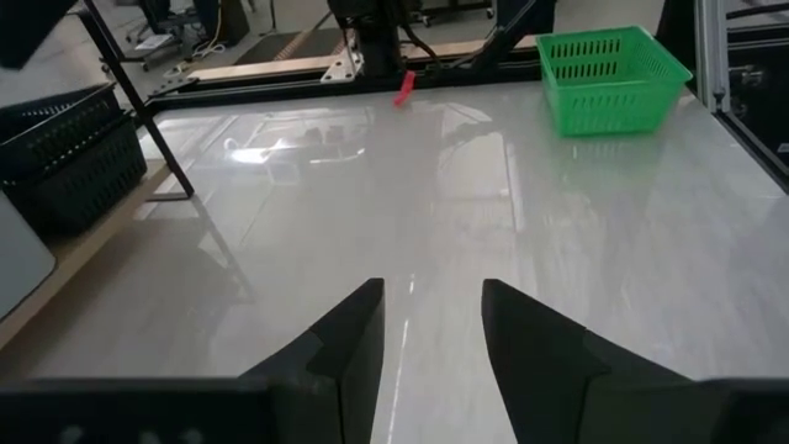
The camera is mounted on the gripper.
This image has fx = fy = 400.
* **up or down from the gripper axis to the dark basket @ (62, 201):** Down.
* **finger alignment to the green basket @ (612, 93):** 17.7 cm right, 4.6 cm up.
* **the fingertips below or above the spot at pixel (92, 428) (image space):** Above.
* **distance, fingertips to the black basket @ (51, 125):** 32.8 cm.
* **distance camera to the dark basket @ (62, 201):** 29.5 cm.
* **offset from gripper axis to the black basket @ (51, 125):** 26.2 cm left, 2.6 cm up.
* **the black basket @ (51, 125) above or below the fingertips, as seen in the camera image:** Above.
